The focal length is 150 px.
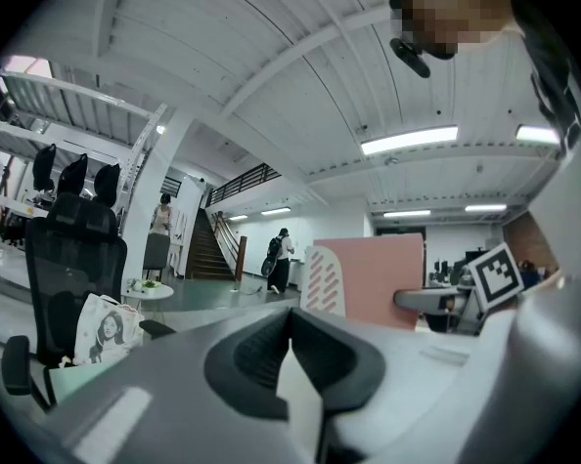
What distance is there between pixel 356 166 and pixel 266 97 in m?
1.837

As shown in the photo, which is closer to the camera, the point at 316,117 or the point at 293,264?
the point at 316,117

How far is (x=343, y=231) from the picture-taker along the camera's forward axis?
3574mm

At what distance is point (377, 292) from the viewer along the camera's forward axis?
229 millimetres

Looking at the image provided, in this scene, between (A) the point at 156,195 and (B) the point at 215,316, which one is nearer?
(A) the point at 156,195

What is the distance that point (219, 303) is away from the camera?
199.4 cm

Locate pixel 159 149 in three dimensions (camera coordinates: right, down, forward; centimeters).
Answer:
(-132.9, -85.1, 109.9)

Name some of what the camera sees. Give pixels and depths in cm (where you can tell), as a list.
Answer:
- holder (322, 281)
- folder (376, 279): 23.5 cm

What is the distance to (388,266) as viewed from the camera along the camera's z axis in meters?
0.225

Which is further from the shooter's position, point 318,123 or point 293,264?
point 293,264

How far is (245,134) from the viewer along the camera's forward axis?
190.6 cm

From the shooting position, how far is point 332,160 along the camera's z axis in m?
2.523

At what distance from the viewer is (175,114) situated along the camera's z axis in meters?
1.140

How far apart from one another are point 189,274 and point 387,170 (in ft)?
16.113

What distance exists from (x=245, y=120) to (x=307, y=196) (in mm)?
2625

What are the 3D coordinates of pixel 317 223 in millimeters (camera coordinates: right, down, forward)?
(750, -247, 4075)

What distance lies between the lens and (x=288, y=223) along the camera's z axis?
15.271 feet

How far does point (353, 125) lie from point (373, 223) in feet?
11.905
